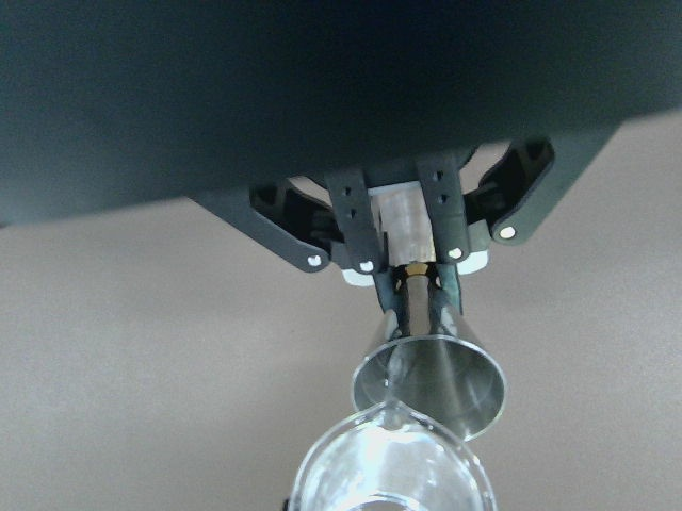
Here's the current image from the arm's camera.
Input: Estimate the camera's range to the point at (259, 247). Reply in plain English.
Output: Relative to the camera, the point at (259, 247) sits at a depth of 35.2 cm.
Input: Which sits further from the lens, the point at (655, 165) or the point at (155, 135)? Reply in plain English.
Output: In this photo, of the point at (155, 135) and the point at (655, 165), the more distant one is the point at (655, 165).
Input: Can you tell me which is farther away, the point at (582, 142) or the point at (277, 319)? Reply in plain English.
Output: Of the point at (582, 142) and the point at (277, 319), the one with the larger depth is the point at (277, 319).
Input: What's the straight distance from the point at (582, 142) over to the point at (259, 247)? Reply in plain English.
Output: Taking depth into account, the point at (582, 142) and the point at (259, 247) are 25.3 cm apart.
Input: what depth is the point at (282, 303) at
Reply in plain English.
Output: In camera coordinates, the point at (282, 303) has a depth of 35.2 cm.
Input: Tell me how far it is between the point at (655, 165) and the point at (155, 135). Reply in plain English.
Output: From the point at (655, 165) to the point at (155, 135) it is 34.4 cm.
Input: How far does the point at (132, 323) lie from the point of view of this shot? Reply in plain English.
Output: Seen from the camera, the point at (132, 323) lies at a depth of 36.6 cm.
